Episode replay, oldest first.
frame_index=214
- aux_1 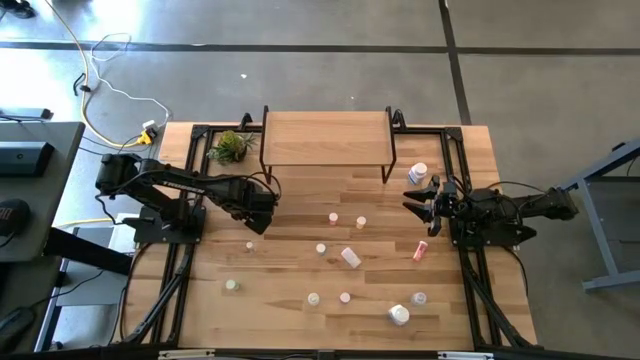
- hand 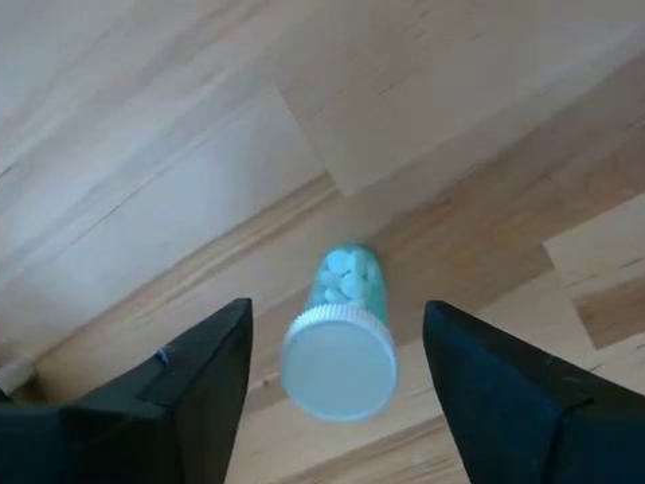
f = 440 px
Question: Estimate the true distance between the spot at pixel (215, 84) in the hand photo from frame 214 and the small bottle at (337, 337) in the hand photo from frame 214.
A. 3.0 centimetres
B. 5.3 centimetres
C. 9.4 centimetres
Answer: C. 9.4 centimetres

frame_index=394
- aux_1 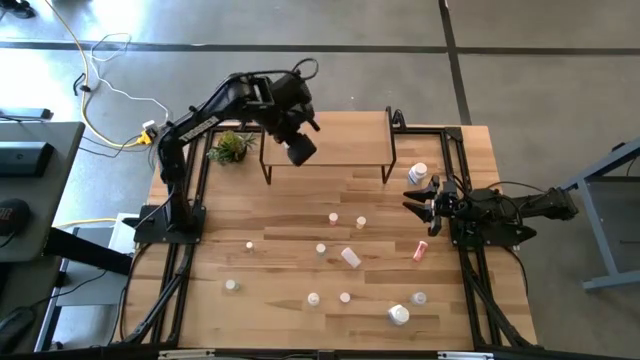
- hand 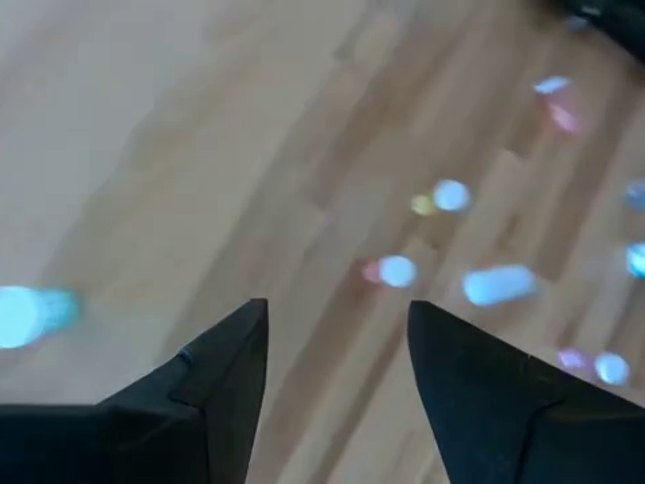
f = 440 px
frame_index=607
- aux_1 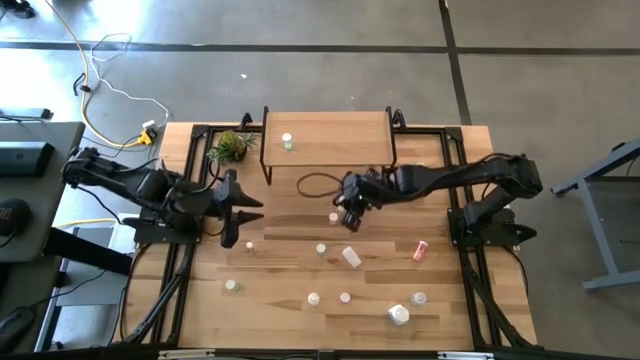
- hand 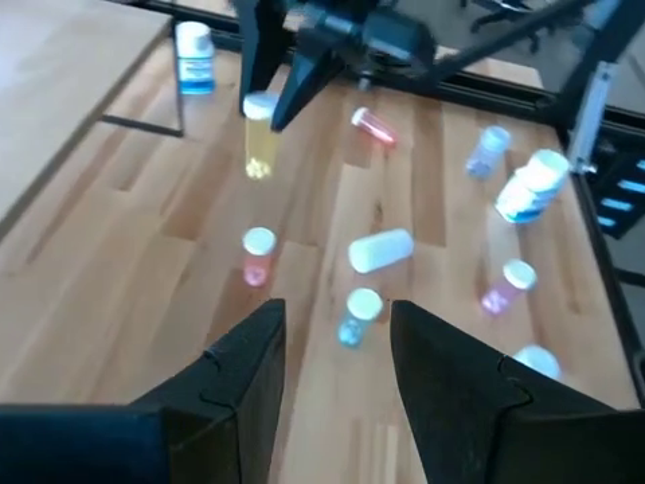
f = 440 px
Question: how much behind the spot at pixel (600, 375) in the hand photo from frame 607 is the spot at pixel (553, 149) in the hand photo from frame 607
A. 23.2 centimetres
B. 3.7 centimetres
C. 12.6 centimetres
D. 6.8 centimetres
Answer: A. 23.2 centimetres

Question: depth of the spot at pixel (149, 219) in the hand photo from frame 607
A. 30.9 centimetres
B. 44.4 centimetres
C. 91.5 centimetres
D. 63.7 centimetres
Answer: B. 44.4 centimetres

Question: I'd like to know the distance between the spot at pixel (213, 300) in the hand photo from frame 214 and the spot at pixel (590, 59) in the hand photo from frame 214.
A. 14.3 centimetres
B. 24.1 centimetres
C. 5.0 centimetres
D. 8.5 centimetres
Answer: A. 14.3 centimetres

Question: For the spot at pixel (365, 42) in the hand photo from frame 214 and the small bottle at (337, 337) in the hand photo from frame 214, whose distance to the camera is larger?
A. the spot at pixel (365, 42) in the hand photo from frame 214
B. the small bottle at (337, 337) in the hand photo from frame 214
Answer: A. the spot at pixel (365, 42) in the hand photo from frame 214

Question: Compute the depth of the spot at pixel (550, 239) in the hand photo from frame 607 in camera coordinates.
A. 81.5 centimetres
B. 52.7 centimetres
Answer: B. 52.7 centimetres

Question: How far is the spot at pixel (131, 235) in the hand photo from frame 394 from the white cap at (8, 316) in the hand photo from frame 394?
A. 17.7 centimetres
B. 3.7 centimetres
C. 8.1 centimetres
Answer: C. 8.1 centimetres

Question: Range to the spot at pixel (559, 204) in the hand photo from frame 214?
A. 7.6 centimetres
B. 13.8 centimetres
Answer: B. 13.8 centimetres

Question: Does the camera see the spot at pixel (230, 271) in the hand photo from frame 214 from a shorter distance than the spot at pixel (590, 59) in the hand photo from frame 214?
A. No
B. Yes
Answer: A. No

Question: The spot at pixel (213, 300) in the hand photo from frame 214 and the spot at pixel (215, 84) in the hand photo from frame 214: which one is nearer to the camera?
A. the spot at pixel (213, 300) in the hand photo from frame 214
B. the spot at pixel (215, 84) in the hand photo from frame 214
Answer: B. the spot at pixel (215, 84) in the hand photo from frame 214

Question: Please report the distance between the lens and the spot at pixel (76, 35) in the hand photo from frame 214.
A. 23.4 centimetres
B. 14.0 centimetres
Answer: B. 14.0 centimetres

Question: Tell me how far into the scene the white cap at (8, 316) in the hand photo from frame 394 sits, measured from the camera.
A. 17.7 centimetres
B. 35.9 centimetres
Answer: A. 17.7 centimetres

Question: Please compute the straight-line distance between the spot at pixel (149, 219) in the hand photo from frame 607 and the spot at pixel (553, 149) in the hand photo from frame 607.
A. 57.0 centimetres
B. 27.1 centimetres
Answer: A. 57.0 centimetres

